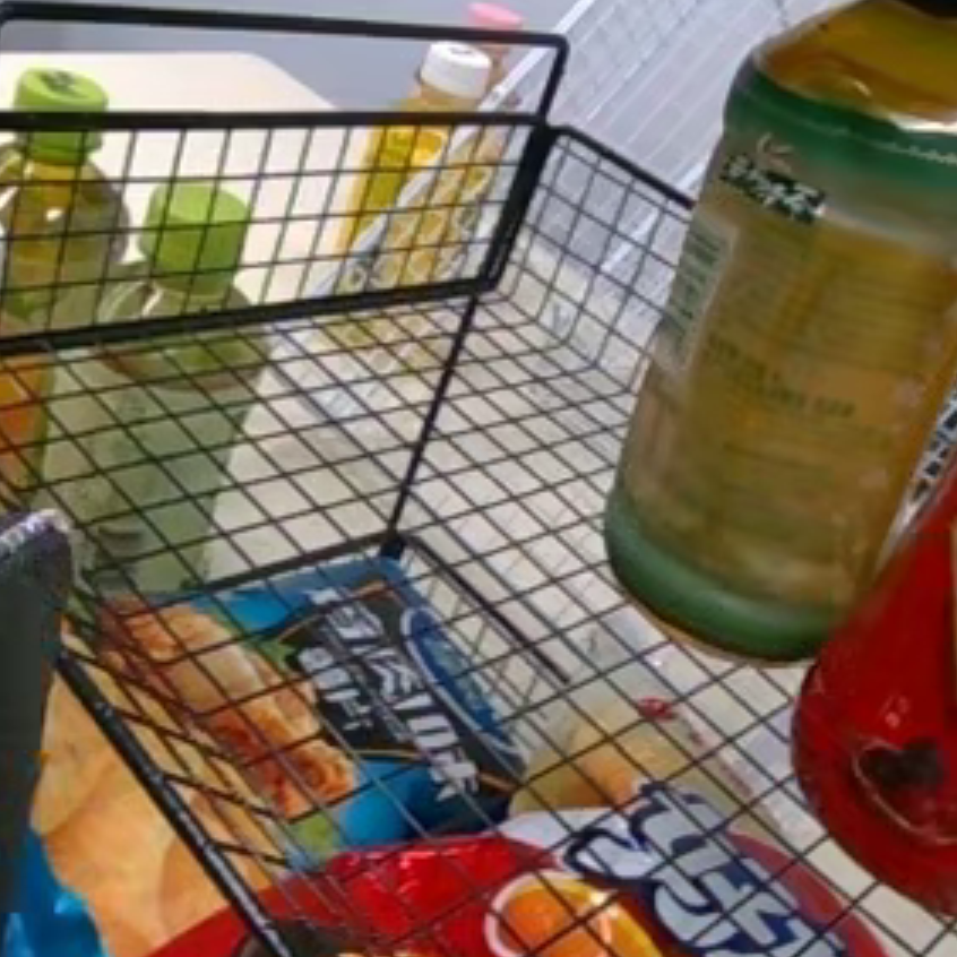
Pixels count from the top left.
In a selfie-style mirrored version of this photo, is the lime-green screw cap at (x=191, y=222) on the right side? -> yes
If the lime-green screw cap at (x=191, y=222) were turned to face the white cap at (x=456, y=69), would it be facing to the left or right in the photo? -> right
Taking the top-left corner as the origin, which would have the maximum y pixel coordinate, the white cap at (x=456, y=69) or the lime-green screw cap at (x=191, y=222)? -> the lime-green screw cap
